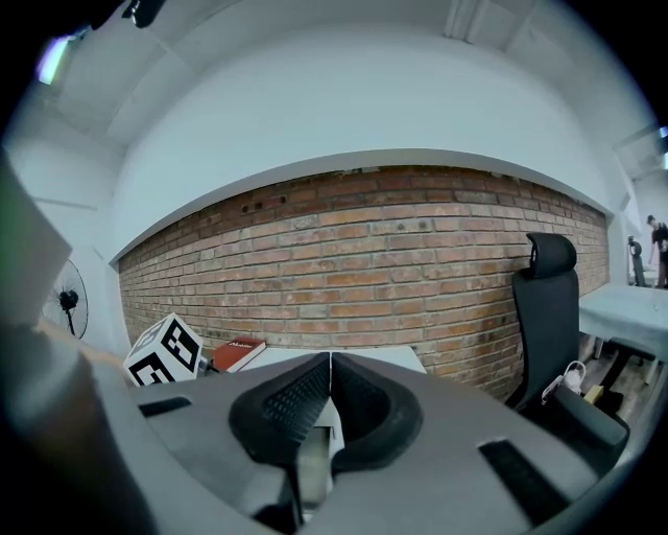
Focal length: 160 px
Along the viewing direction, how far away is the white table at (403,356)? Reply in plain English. 45.8 centimeters.
